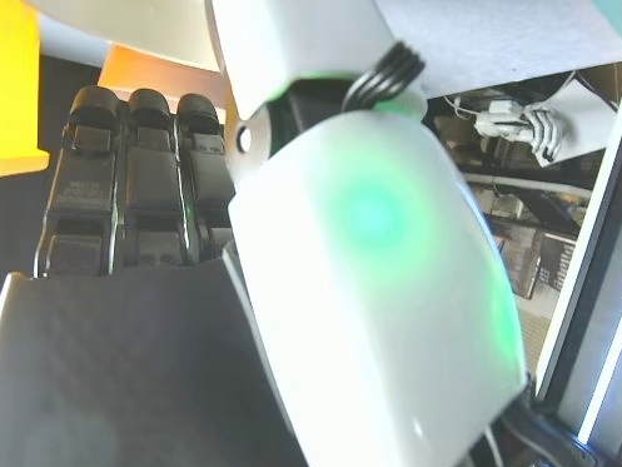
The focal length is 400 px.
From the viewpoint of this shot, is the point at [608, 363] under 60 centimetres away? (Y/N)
Y
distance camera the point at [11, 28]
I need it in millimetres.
220 millimetres
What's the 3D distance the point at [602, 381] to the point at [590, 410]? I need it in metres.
0.035 metres
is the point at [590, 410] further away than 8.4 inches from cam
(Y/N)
Y
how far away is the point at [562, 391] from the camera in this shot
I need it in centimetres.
44.7 centimetres
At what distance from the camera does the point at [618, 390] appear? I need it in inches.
15.4 inches
